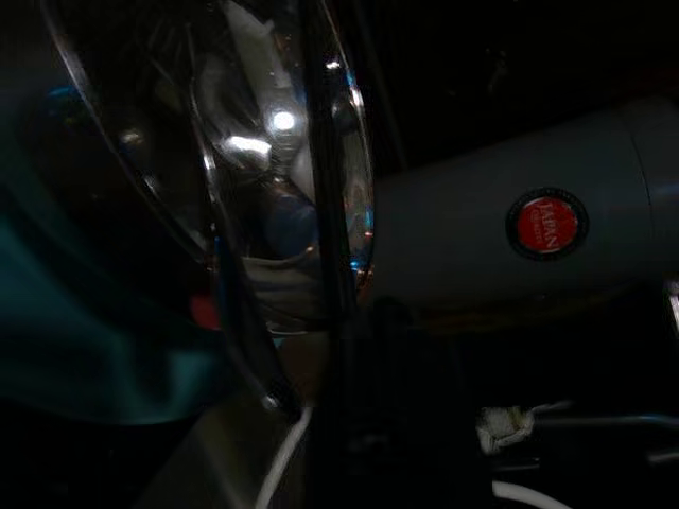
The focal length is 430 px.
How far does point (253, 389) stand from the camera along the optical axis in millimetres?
101

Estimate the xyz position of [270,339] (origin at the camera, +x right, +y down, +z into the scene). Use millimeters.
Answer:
(-17, 23, 104)

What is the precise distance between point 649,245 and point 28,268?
307 millimetres

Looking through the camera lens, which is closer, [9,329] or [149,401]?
[9,329]

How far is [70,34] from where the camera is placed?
7.6cm

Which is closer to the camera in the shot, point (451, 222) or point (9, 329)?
point (9, 329)

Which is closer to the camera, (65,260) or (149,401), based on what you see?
(65,260)

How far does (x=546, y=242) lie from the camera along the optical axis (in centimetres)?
27.2

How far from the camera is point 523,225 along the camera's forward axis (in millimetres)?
275

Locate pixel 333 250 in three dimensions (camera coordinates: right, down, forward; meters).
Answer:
(-0.002, 0.001, 0.110)

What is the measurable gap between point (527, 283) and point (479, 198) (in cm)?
6.6

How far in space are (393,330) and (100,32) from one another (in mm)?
82

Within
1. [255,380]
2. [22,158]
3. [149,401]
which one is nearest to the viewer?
[22,158]

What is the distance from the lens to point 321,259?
0.11m

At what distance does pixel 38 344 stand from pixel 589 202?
283 millimetres

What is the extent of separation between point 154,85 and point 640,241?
28.2cm

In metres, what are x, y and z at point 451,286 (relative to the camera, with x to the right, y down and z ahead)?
(0.079, 0.029, 0.302)

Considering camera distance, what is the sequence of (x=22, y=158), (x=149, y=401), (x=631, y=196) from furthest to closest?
(x=631, y=196)
(x=149, y=401)
(x=22, y=158)

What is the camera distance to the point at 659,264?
26.6 cm

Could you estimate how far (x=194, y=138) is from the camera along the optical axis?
0.315 feet

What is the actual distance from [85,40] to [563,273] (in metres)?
0.28

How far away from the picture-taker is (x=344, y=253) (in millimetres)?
112

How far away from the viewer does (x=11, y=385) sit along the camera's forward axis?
0.345 ft
